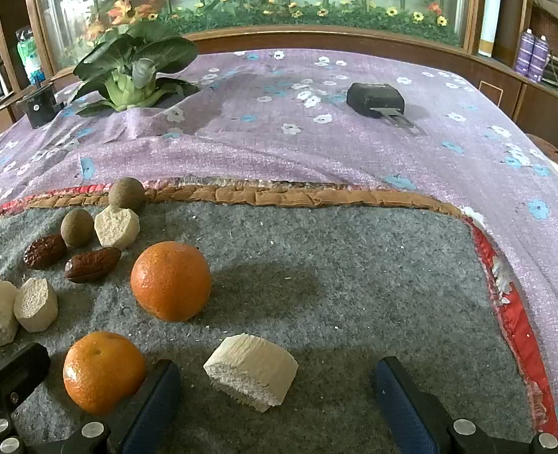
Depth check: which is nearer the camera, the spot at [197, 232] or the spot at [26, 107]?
the spot at [197, 232]
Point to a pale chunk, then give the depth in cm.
[252, 371], 8.9 cm
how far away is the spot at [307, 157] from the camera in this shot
I'd estimate 22.1 cm.
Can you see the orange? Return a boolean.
true
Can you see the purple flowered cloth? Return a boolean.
true
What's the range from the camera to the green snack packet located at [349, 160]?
There isn't a green snack packet in this view.
